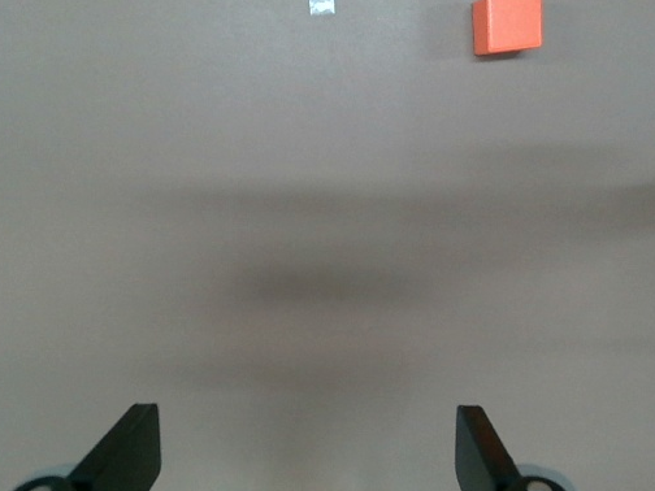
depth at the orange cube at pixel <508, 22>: 43.9 centimetres
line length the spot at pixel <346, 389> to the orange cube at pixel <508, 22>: 43.2 centimetres
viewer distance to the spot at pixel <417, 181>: 53.1 centimetres
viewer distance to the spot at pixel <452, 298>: 57.2 centimetres
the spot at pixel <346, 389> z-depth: 60.9 centimetres
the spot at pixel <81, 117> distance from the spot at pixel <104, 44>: 7.7 centimetres
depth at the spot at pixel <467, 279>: 56.5 centimetres
